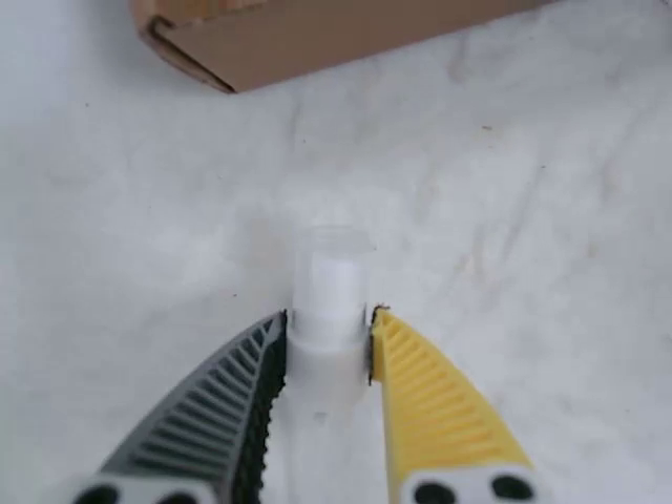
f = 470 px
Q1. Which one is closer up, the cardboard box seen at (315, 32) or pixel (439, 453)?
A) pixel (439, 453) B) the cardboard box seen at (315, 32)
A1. A

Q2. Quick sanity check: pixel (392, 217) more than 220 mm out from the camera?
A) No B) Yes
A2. A

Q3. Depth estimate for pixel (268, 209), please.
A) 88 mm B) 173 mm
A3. B

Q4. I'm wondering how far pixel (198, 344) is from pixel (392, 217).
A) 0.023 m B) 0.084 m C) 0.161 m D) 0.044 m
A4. B

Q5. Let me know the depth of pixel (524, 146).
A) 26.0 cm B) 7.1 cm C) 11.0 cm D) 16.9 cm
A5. D

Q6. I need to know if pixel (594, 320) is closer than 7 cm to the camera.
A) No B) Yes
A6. A

